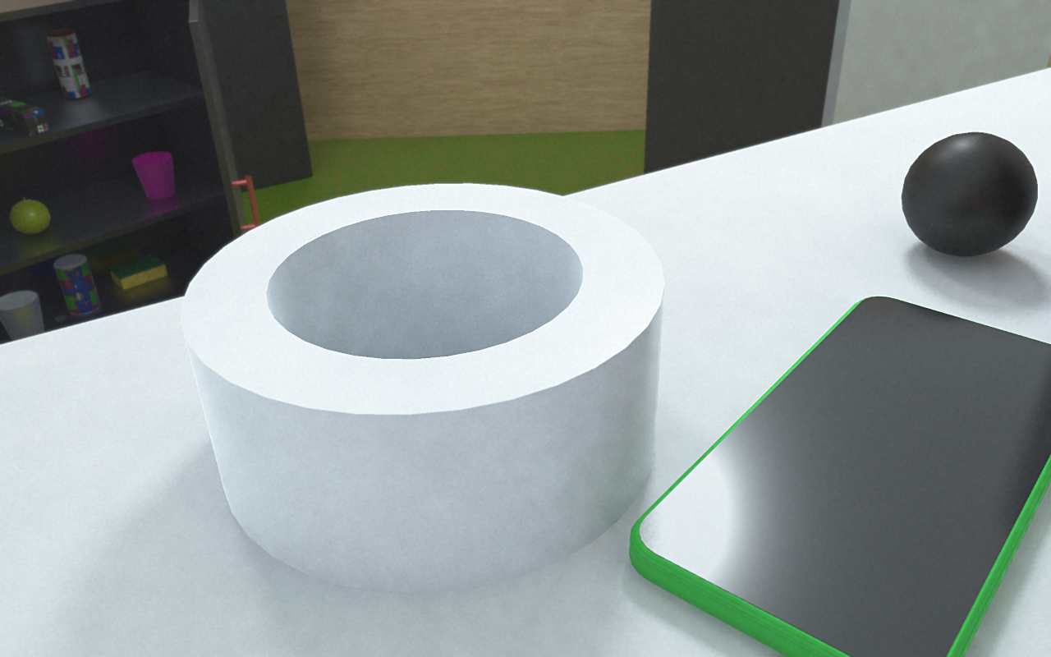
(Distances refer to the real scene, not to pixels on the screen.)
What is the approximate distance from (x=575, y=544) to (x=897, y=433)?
0.286ft

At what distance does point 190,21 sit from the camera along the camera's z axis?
4.899ft

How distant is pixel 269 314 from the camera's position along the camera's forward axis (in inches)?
8.14

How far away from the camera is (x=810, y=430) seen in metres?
0.229

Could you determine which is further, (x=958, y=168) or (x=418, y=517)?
(x=958, y=168)

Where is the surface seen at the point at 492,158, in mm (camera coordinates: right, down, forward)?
(-103, -524, 2823)

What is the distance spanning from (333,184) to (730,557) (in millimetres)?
2603

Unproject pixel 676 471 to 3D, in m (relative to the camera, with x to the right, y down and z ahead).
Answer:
(0.038, 0.036, 0.230)

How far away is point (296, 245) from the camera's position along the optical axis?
0.777ft

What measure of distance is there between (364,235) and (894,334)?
155mm

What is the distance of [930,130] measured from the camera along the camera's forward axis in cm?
43.8

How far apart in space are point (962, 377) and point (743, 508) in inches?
3.35

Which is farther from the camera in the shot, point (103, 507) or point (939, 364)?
point (939, 364)

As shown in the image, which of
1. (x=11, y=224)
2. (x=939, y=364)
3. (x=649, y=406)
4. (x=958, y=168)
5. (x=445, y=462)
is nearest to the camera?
(x=445, y=462)

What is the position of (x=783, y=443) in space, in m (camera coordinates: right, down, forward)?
(0.064, 0.028, 0.225)

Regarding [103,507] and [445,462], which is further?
[103,507]

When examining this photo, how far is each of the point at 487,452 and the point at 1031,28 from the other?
269.3cm

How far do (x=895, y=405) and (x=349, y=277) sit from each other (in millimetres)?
150

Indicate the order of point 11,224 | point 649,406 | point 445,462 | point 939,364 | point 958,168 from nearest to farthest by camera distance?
point 445,462
point 649,406
point 939,364
point 958,168
point 11,224

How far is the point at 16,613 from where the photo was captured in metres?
0.196

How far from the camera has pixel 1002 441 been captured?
0.223 metres

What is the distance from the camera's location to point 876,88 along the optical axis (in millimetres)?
2173

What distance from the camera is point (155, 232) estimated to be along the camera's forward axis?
223.3 cm
